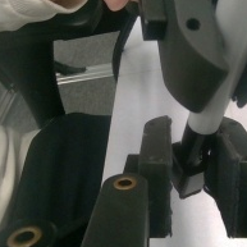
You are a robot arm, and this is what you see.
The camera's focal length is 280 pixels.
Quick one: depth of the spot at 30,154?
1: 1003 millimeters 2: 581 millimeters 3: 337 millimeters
3

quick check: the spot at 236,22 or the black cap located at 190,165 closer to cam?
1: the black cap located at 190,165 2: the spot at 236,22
2

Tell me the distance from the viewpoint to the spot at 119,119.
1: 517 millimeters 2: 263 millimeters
2

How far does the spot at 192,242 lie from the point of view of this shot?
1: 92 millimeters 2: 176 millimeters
2

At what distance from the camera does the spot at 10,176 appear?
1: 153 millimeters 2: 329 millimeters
2

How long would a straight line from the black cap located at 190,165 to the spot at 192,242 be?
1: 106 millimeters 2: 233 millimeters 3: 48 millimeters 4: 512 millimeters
1

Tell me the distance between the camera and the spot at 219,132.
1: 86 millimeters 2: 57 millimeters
1

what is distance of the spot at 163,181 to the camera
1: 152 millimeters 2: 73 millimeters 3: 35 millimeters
2

